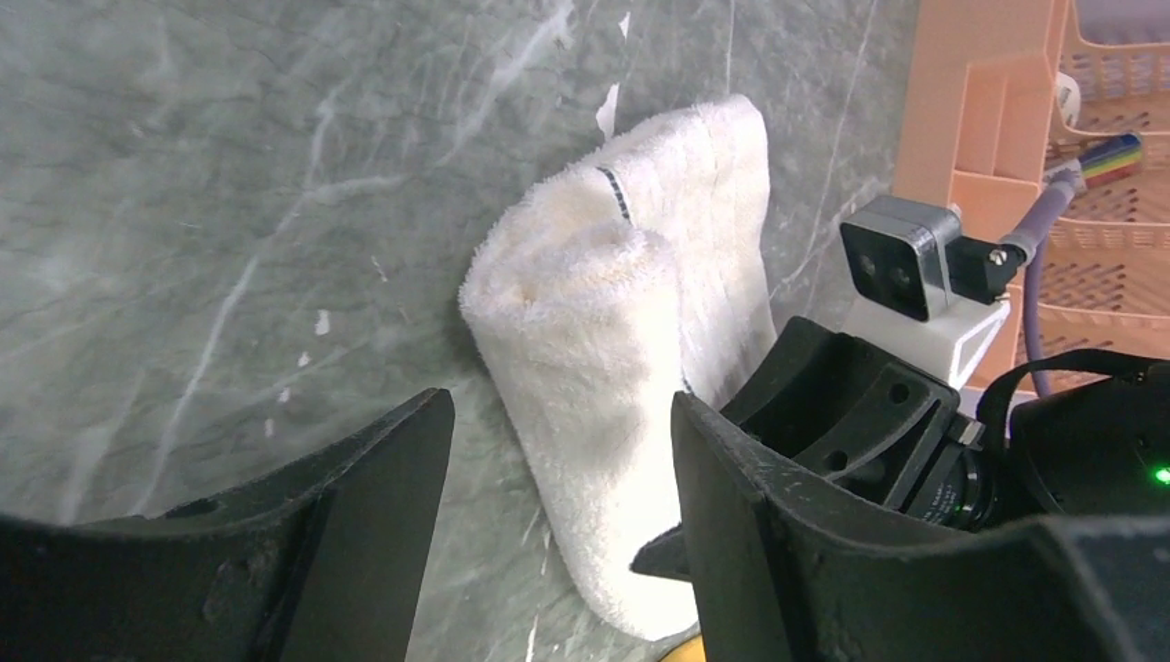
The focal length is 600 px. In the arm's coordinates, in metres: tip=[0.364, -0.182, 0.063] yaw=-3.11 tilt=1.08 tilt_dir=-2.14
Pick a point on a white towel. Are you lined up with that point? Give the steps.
White towel: pixel (616, 290)
Where the gripper would land if lowered straight down: (432, 379)
Error right in the image ≈ 0.019 m
Error up in the image ≈ 0.028 m
Image right, in the arm's axes = (cos(yaw), sin(yaw)) = (cos(-3.11), sin(-3.11)) = (-1.000, -0.032)
Image up, in the arm's axes = (-sin(yaw), cos(yaw)) = (0.032, -1.000)
Move = error right * image right + error up * image up = 0.019 * (-1.000, -0.032) + 0.028 * (0.032, -1.000) = (-0.018, -0.029) m
Goal = tip + move = (0.364, -0.182) + (-0.018, -0.029) = (0.346, -0.211) m
Distance to move = sqrt((-0.018)^2 + (-0.029)^2) = 0.034 m
Lined up (within 0.02 m)? 0.034 >= 0.02, so no
